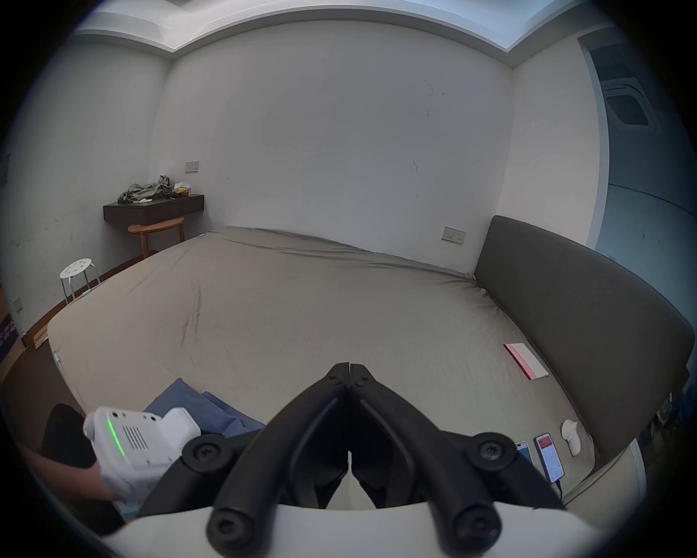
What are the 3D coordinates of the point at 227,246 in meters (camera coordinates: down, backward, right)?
(-0.201, -1.092, -0.722)

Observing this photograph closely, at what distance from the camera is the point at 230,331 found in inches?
20.59

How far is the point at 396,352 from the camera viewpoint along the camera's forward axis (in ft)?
1.916

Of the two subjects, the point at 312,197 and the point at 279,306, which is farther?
the point at 312,197

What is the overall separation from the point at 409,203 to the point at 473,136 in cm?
71.5

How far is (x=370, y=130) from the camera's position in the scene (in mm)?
1125

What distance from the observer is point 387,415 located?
0.218ft

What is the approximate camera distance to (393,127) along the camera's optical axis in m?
1.099

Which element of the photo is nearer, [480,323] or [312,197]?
[480,323]

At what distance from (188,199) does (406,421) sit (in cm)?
186.8

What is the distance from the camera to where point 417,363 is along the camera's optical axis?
0.554 metres

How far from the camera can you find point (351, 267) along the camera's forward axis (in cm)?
111.5

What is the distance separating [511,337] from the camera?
738 millimetres

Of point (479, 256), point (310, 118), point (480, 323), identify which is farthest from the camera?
point (479, 256)

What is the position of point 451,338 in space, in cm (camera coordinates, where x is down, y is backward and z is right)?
(21.7, -68.9, 38.5)

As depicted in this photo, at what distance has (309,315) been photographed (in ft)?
2.209

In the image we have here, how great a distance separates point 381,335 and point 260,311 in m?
0.402

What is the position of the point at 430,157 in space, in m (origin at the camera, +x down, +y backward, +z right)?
(-0.815, -1.156, 0.552)

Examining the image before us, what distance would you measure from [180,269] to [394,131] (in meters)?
1.459

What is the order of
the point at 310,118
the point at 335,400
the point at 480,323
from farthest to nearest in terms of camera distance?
the point at 310,118 → the point at 480,323 → the point at 335,400

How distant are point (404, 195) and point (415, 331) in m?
0.967

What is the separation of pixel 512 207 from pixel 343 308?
1.294 meters

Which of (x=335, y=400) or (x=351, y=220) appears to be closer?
(x=335, y=400)
